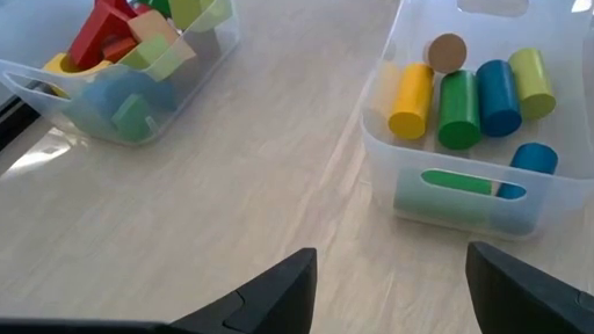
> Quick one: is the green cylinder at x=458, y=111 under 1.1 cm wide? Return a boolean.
false
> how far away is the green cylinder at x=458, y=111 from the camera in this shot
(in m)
~0.277 m
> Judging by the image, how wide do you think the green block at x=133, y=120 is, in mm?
~28 mm
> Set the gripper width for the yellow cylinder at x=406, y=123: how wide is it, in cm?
~2.5 cm
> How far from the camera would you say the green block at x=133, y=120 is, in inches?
~11.9 in
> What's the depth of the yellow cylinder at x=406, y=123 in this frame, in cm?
~28.9 cm
